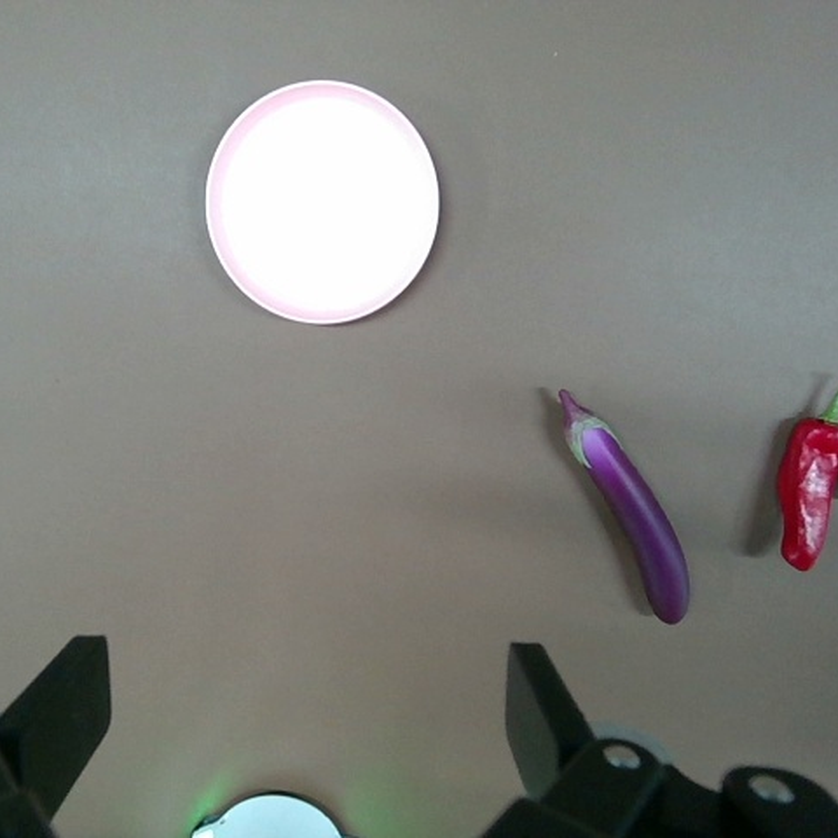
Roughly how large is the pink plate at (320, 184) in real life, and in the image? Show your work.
Actual span ~ 19.9 cm
Edges: (268, 310), (376, 94)
Apparent span = sqrt((376 - 268)**2 + (310 - 94)**2) = 241 px
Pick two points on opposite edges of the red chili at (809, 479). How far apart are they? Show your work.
Actual span ~ 14.9 cm
Edges: (787, 558), (832, 399)
Apparent span = sqrt((832 - 787)**2 + (558 - 399)**2) = 165 px
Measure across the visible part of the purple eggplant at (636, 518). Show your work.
Actual span ~ 22.4 cm
Edges: (577, 402), (685, 613)
Apparent span = sqrt((685 - 577)**2 + (613 - 402)**2) = 237 px
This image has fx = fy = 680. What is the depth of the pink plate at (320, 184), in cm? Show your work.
Depth = focal length * actual span / apparent span = 680 * 19.9 / 241 = 56.1 cm
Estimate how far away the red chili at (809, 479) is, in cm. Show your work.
Depth = focal length * actual span / apparent span = 680 * 14.9 / 165 = 61.4 cm
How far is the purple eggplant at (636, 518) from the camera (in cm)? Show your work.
Depth = focal length * actual span / apparent span = 680 * 22.4 / 237 = 64.3 cm
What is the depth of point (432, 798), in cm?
71.7
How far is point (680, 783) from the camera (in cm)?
10.6
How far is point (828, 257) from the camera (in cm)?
58.7
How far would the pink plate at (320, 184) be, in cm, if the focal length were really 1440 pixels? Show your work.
Depth = focal length * actual span / apparent span = 1440 * 19.9 / 241 = 118.9 cm
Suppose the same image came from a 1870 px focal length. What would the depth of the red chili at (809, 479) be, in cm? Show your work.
Depth = focal length * actual span / apparent span = 1870 * 14.9 / 165 = 168.9 cm
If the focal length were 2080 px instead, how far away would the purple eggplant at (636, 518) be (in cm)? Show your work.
Depth = focal length * actual span / apparent span = 2080 * 22.4 / 237 = 196.6 cm
